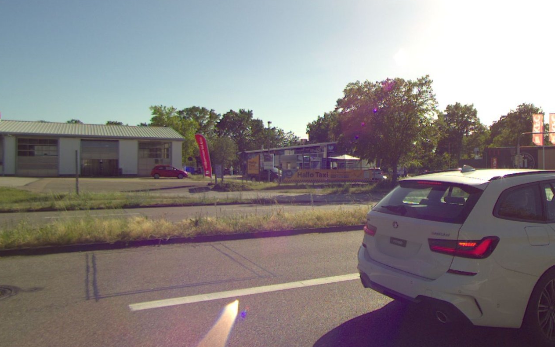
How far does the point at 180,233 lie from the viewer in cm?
857

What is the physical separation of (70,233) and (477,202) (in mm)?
6966

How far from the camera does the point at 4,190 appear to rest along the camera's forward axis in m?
24.0

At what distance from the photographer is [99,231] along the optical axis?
828cm

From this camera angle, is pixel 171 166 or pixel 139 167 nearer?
pixel 171 166

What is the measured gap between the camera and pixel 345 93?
33145mm

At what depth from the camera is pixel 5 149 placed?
50.3 meters

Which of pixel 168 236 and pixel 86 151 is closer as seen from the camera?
pixel 168 236

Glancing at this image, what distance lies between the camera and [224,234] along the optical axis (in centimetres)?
884

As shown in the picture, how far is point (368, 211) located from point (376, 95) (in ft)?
94.2

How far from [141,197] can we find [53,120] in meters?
45.7

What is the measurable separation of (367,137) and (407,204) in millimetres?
29242

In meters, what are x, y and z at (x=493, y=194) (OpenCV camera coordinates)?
(1.80, 0.17, 3.42)

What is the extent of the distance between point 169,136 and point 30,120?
17.1 metres

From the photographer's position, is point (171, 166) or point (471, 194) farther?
point (171, 166)

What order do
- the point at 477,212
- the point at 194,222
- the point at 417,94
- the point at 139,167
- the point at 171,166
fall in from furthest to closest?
1. the point at 139,167
2. the point at 171,166
3. the point at 417,94
4. the point at 194,222
5. the point at 477,212

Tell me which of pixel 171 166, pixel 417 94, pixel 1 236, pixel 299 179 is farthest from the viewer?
pixel 171 166

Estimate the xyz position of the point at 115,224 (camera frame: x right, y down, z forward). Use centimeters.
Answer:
(-301, 92, 870)

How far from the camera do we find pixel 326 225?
385 inches

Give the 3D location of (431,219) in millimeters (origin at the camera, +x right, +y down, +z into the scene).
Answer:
(1248, 363, 3387)

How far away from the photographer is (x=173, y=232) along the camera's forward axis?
8.65 metres

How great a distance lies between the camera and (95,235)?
8.17m

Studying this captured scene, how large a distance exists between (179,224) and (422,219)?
21.1 feet
